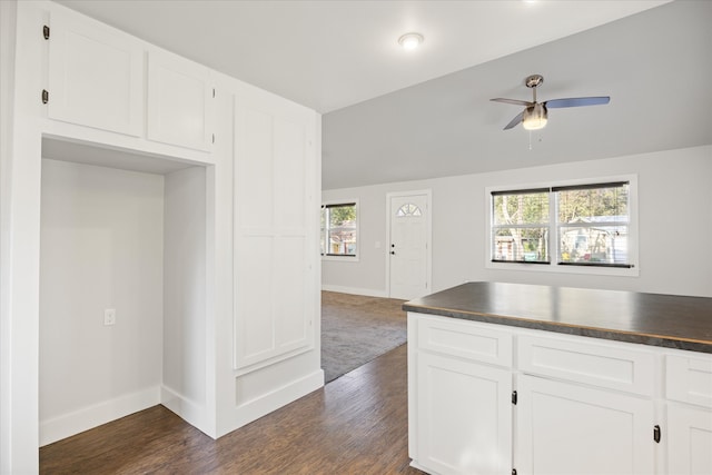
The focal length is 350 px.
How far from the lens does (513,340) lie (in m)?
1.54

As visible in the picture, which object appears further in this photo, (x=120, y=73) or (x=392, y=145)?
(x=392, y=145)

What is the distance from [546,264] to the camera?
5352 millimetres

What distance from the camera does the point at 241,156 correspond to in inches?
93.3

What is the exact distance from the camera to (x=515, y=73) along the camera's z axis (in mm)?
3463

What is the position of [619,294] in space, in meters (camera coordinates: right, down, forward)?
(1.56, 0.34, 2.05)

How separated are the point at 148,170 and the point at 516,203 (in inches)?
203

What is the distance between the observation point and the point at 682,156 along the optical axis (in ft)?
14.3

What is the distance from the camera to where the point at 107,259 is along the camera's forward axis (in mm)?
2422

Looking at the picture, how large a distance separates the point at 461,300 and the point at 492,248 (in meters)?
4.27

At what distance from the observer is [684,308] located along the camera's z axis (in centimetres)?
169

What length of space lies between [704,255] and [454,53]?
4409 mm

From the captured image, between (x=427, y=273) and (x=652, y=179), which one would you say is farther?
(x=427, y=273)

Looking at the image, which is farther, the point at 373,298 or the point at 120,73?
the point at 373,298

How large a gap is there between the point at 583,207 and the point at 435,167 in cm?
227

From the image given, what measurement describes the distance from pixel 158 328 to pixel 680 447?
3.05m

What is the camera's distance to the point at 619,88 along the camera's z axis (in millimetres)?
3541

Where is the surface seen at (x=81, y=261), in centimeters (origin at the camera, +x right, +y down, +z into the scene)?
(-183, 16, 230)

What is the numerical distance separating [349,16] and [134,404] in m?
2.93

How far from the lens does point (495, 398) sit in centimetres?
158

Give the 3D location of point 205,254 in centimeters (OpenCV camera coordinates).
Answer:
(-100, 11, 229)

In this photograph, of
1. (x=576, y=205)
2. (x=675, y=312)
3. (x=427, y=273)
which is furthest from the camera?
(x=427, y=273)

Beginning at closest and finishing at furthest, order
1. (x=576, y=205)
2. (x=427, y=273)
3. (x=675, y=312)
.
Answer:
(x=675, y=312) < (x=576, y=205) < (x=427, y=273)
